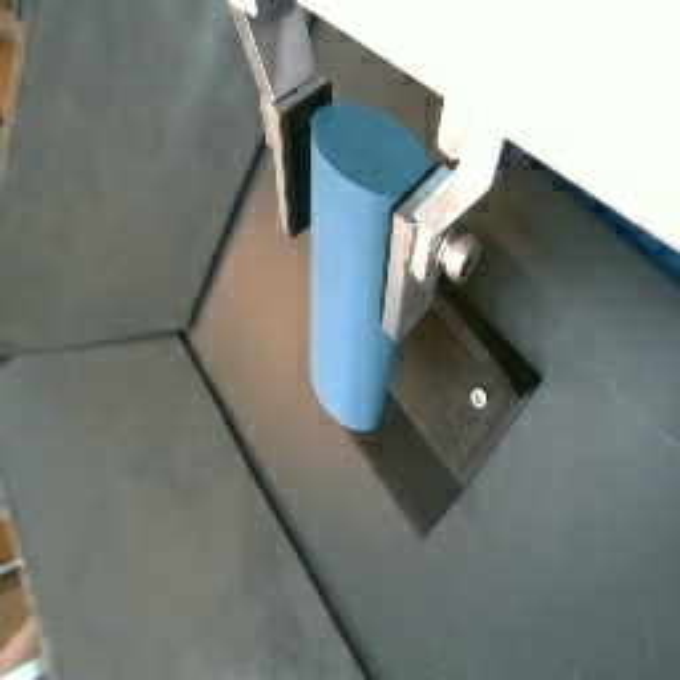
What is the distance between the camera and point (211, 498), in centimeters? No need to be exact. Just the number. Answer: 40
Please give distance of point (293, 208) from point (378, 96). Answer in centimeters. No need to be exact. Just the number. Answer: 21
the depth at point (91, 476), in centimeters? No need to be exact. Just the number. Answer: 41
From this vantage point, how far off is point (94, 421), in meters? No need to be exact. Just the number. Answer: 0.43
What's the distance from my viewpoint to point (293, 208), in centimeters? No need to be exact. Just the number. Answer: 15
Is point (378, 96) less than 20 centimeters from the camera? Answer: No
